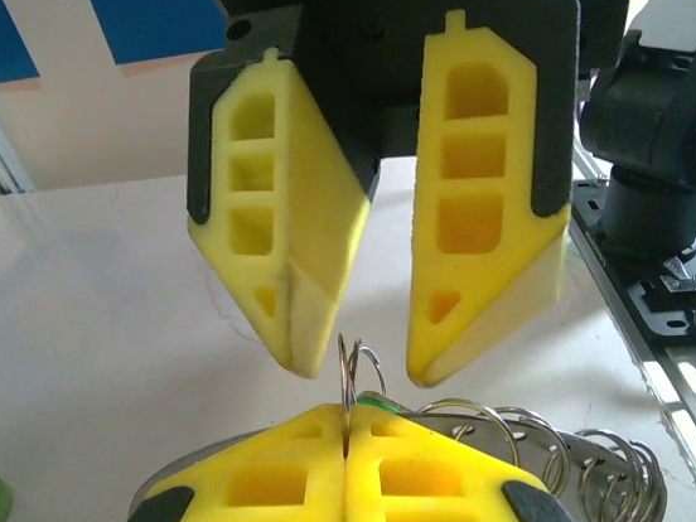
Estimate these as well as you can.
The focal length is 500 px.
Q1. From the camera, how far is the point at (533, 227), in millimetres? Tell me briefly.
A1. The point at (533, 227) has a depth from the camera of 81 millimetres.

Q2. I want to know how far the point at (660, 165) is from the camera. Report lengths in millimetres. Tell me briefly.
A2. The estimated depth of the point at (660, 165) from the camera is 301 millimetres.

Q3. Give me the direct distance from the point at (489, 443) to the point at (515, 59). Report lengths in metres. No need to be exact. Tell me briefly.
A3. The point at (489, 443) and the point at (515, 59) sit about 0.22 metres from each other.

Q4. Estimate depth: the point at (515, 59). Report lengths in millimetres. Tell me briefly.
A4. The point at (515, 59) sits 83 millimetres from the camera.

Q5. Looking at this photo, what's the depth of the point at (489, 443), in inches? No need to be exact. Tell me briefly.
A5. Measured from the camera, the point at (489, 443) is 10 inches away.

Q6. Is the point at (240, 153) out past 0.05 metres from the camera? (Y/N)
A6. Y

